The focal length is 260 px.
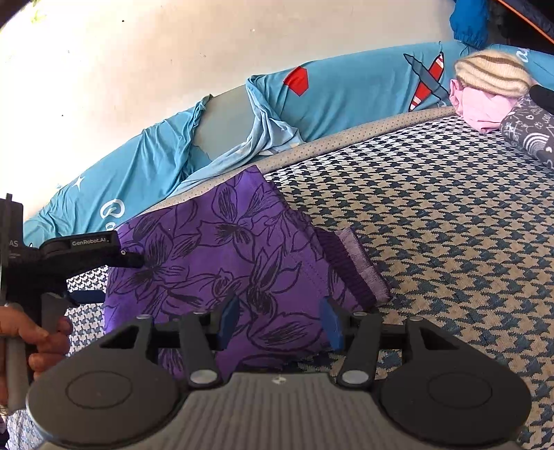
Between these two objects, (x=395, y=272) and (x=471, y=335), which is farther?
(x=395, y=272)

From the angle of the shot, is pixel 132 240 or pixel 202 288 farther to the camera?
pixel 132 240

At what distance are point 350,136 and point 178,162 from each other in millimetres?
333

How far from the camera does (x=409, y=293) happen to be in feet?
0.64

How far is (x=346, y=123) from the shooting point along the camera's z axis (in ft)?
1.52

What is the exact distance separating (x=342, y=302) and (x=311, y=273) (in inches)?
1.32

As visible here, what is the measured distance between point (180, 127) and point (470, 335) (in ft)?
1.79

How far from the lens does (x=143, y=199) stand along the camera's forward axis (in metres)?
0.50

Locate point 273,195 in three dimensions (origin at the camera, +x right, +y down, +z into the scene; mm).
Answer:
(-5, -48, 275)

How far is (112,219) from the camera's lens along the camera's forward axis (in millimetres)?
506

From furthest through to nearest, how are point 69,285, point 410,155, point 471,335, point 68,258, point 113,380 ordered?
point 69,285, point 410,155, point 68,258, point 471,335, point 113,380

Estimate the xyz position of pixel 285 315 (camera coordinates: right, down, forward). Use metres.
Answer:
(0.005, 0.056, 0.187)

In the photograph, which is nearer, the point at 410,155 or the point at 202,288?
the point at 202,288

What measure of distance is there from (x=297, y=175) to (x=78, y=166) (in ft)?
1.94

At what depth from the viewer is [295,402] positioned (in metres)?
0.05

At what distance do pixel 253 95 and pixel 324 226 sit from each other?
314mm

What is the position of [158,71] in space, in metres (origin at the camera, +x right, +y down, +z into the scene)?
(-0.271, -0.383, 0.446)

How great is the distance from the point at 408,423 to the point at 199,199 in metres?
0.33

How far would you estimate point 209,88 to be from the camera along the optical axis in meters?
0.49

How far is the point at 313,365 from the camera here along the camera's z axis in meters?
0.18

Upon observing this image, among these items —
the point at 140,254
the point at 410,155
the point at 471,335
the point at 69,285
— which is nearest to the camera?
the point at 471,335

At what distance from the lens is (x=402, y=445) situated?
0.03 meters

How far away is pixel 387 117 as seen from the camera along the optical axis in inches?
17.72
